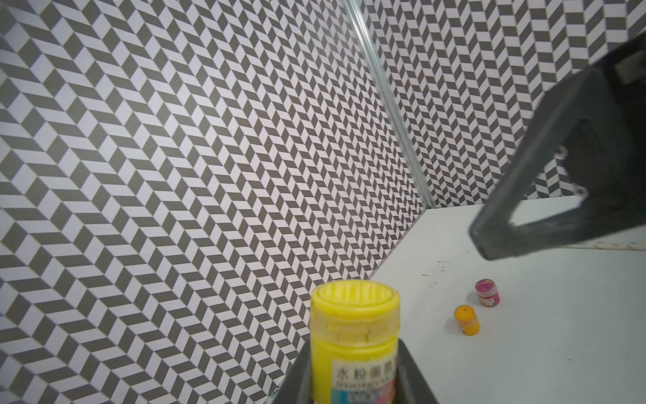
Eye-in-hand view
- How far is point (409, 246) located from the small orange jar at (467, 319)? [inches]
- 12.9 in
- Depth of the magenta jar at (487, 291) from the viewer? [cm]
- 39.5 cm
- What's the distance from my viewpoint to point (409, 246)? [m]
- 0.690 m
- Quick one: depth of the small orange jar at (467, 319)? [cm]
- 37.1 cm
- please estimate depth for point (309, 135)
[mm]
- 584 mm
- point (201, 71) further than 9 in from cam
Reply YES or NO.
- YES
